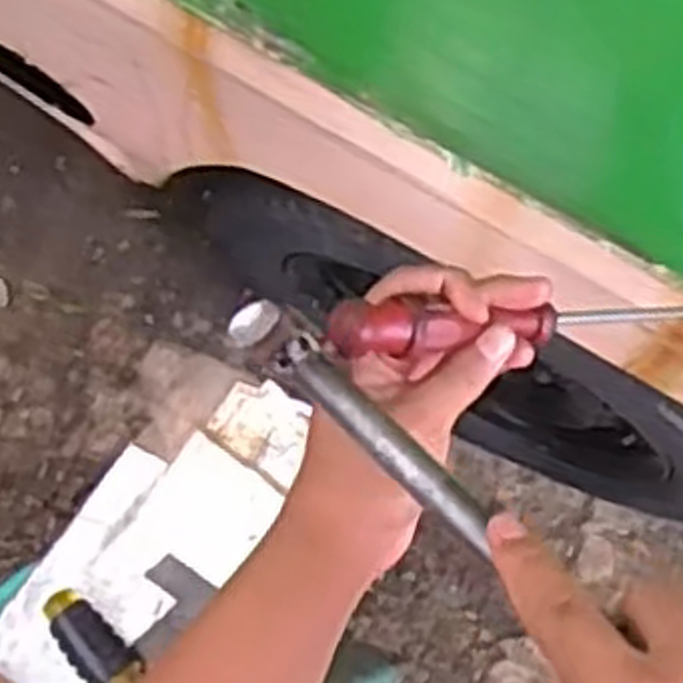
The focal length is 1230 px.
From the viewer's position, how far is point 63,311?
135.4cm

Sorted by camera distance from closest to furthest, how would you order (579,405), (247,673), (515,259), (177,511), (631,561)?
1. (247,673)
2. (515,259)
3. (177,511)
4. (579,405)
5. (631,561)

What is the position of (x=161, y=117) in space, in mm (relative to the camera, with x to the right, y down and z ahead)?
(-118, -147, 804)

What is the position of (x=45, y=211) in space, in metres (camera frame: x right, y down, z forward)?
(-0.325, -0.144, 1.369)

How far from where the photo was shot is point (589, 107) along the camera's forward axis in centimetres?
81.1

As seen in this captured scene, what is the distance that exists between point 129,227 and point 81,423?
218 mm

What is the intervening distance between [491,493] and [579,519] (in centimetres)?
9.8

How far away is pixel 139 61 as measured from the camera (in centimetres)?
72.6

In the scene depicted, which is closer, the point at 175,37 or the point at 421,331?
the point at 421,331

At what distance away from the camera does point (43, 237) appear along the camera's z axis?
136.8cm

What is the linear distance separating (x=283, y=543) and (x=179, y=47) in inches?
11.79

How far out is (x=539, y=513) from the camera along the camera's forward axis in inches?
52.36

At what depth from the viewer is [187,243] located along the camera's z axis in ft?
4.483

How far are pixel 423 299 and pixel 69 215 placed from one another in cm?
93.6

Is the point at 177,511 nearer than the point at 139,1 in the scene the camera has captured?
No

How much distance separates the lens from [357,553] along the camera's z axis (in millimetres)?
494

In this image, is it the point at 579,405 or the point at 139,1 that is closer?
the point at 139,1

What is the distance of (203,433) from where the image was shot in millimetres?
885

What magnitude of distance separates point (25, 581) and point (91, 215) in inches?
23.08

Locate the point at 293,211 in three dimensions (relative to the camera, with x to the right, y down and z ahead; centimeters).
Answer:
(-3.6, -9.9, 93.5)

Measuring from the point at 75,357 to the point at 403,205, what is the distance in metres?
0.732

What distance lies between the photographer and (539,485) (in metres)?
1.341

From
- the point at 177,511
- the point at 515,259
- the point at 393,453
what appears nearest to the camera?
the point at 393,453
